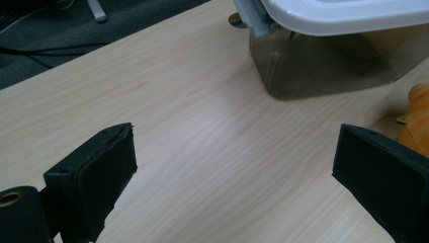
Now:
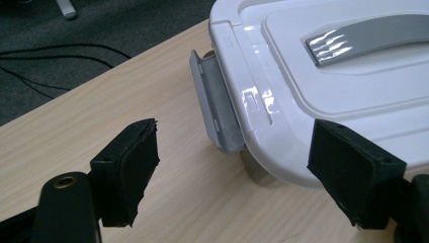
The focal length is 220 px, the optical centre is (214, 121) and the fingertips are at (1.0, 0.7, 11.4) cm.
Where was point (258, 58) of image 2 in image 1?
out of view
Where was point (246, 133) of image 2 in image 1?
[269, 5]
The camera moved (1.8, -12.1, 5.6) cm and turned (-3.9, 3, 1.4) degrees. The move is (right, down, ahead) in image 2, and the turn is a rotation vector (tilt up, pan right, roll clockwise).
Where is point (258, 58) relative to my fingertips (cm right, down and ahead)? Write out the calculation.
Same point in image 1: out of view, so can't triangulate
Estimated depth ≈ 15.9 cm
Right of the camera = (x - centre x) * depth / focal length = (258 - 214) * 15.9 / 220 = 3.2 cm
Down from the camera = (y - centre y) * depth / focal length = (58 - 121) * 15.9 / 220 = -4.6 cm
From the fingertips = (right, down, depth) - fingertips = (3.2, -4.6, 15.9) - (1.0, 0.7, 11.4) = (2.2, -5.3, 4.5) cm
Is that point where the fingertips would close? no
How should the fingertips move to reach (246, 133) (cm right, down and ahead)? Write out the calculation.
Same point in image 1: (269, 5)
Lens distortion: small
Without the rotation = (269, 5) rotated by (3.9, -3, -1.4) degrees = (256, -15)
Shift in y = -15 - 133 = -148 px
Pixels from centre = -15 - 121 = -136 px
Depth = (focal length * move down - pixels from centre * move ahead) / shift = (220 * (-12.1) - (-136) * 5.6) / (-148) = (-2662 - (-761.6)) / (-148) = -1900.4 / (-148) = 12.8 cm
Right of the camera = (x - centre x) * depth / focal length = (246 - 214) * 12.8 / 220 = 1.9 cm
Down from the camera = (y - centre y) * depth / focal length = (133 - 121) * 12.8 / 220 = 0.7 cm
From the fingertips = (right, down, depth) - fingertips = (1.9, 0.7, 12.8) - (1.0, 0.7, 11.4) = (0.9, 0.0, 1.4) cm
Is that point where the fingertips would close? maybe
